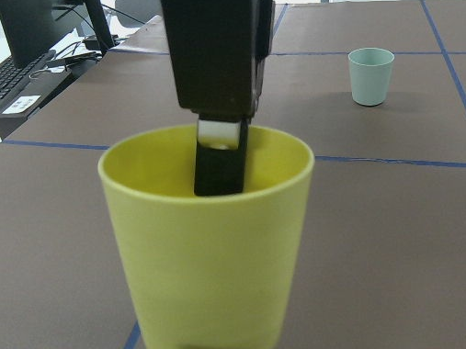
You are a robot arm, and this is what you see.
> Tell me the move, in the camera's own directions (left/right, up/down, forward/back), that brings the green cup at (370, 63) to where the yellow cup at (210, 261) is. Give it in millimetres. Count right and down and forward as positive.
-211, 162, -638
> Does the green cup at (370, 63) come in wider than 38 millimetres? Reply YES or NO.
YES
